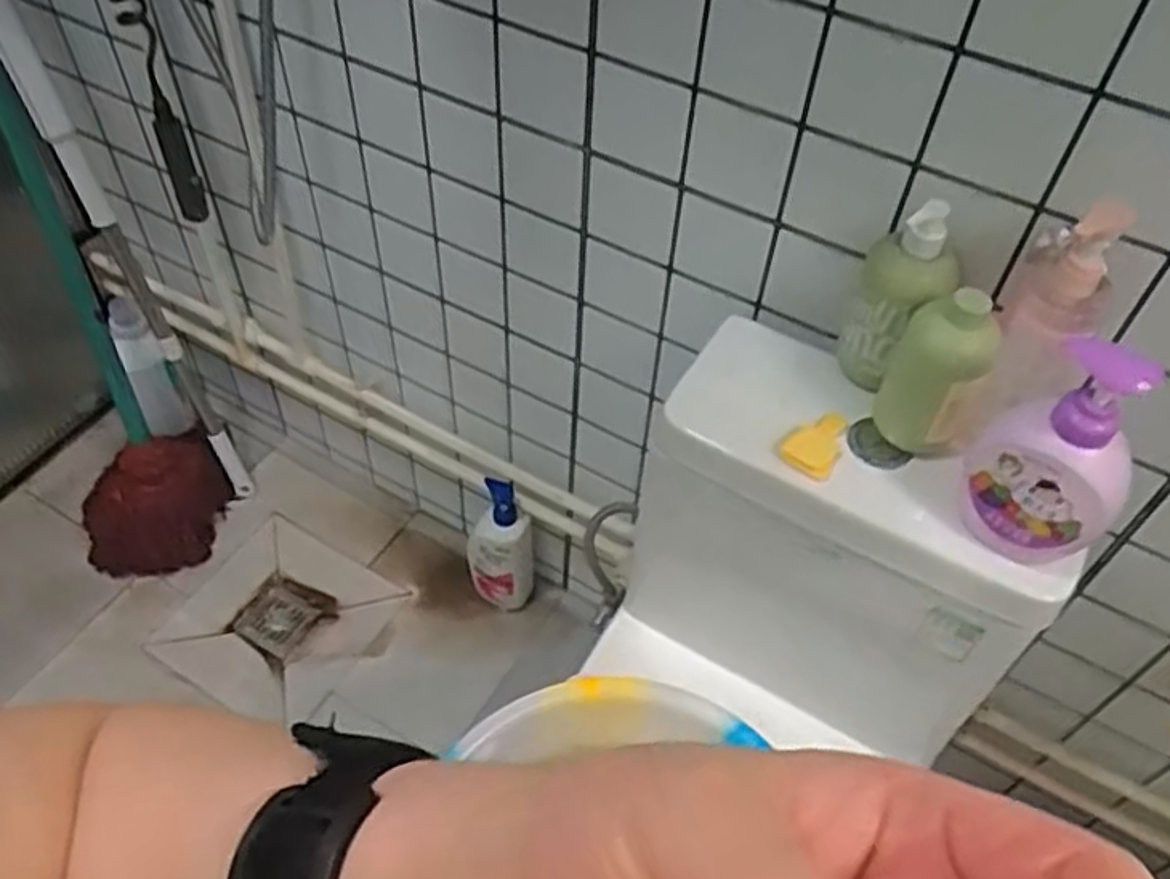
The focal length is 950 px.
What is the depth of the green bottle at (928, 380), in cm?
76.3
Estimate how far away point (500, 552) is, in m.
1.41
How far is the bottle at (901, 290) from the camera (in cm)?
79.3
